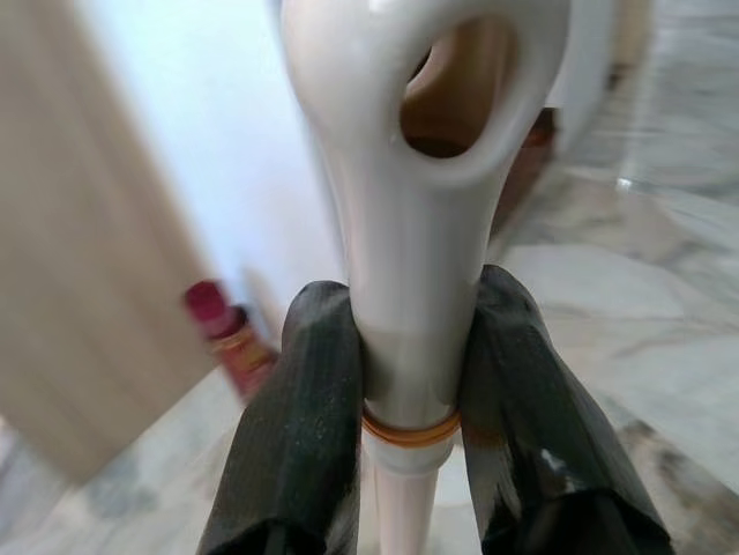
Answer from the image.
Measured in 3D, the distance from the spot at pixel (137, 44) to the spot at pixel (116, 460) is 80 centimeters.
Of the two, the spot at pixel (72, 326) and the spot at pixel (116, 460), the farther is the spot at pixel (116, 460).
In this image, the spot at pixel (132, 343) is behind the spot at pixel (385, 357) by roughly 86 centimeters.
The range from the camera to the spot at pixel (137, 44) is 75 centimeters.
The camera is separated from the spot at pixel (44, 443) by 86 centimeters.
The distance between the lens and the spot at pixel (393, 498) is 12 centimeters.
